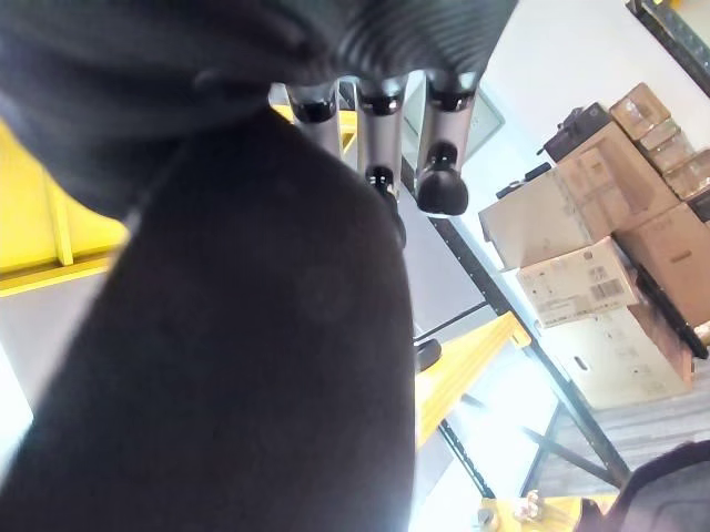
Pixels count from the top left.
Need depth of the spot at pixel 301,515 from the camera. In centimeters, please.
5.5 centimeters.

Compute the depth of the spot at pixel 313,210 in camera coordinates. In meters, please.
0.067 meters.

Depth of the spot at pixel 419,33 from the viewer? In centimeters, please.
7.8 centimeters.

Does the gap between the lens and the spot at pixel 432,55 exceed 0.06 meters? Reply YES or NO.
YES.

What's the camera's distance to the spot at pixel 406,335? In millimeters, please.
74 millimeters.

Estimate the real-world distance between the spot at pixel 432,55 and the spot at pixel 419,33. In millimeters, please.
9 millimeters.

